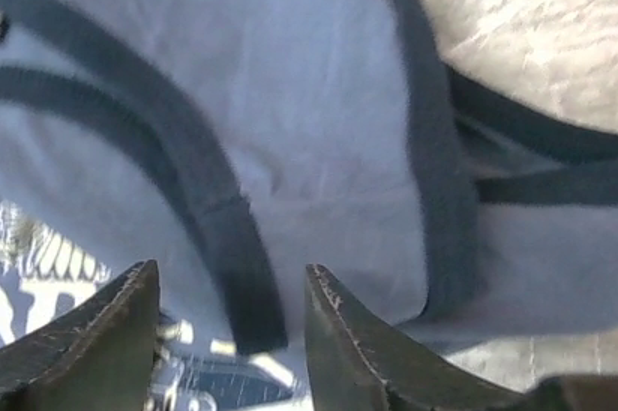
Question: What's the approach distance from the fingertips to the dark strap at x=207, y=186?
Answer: ~3.8 cm

